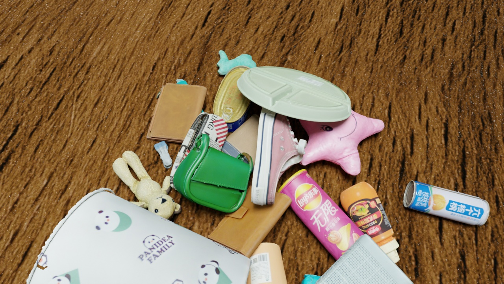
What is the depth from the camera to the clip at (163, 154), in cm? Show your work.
Edges: (158, 142), (171, 167)
Real size parallel to the image plane ≈ 5.6 cm
Size in the image = √((171 − 158)² + (167 − 142)²) = 28 px
Focal length ≈ 360 px
Distance = focal length × real size ÷ size in the image = 360 × 5.6 ÷ 28 = 72.0 cm
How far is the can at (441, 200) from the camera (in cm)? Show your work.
Edges: (404, 192), (488, 215)
Real size parallel to the image plane ≈ 16.3 cm
Size in the image = √((488 − 404)² + (215 − 192)²) = 87 px
Distance = focal length × real size ÷ size in the image = 360 × 16.3 ÷ 87 = 67.4 cm
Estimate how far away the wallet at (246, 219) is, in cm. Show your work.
Edges: (276, 192), (232, 249)
Real size parallel to the image plane ≈ 12.8 cm
Size in the image = √((276 − 232)² + (249 − 192)²) = 72 px
Distance = focal length × real size ÷ size in the image = 360 × 12.8 ÷ 72 = 64.0 cm
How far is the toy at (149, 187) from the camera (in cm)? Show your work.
Edges: (113, 163), (181, 210)
Real size parallel to the image plane ≈ 15.5 cm
Size in the image = √((181 − 113)² + (210 − 163)²) = 83 px
Distance = focal length × real size ÷ size in the image = 360 × 15.5 ÷ 83 = 67.2 cm
